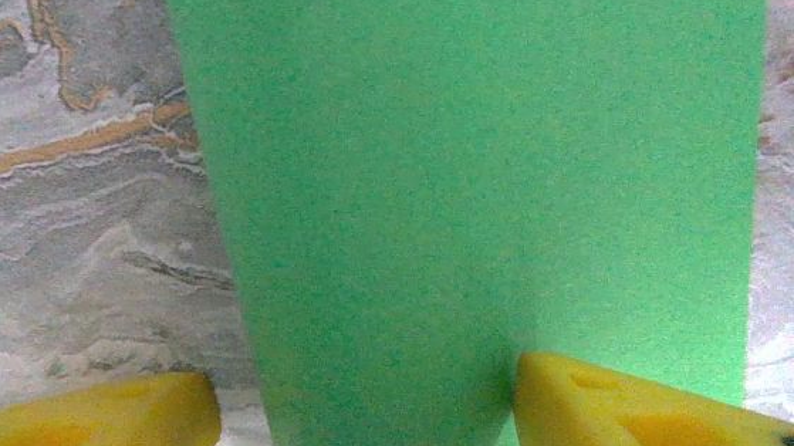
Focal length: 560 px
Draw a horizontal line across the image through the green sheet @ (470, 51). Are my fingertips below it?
yes
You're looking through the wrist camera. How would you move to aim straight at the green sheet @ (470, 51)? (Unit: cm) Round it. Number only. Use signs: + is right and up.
[2, 5]
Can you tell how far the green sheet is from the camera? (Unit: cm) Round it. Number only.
8
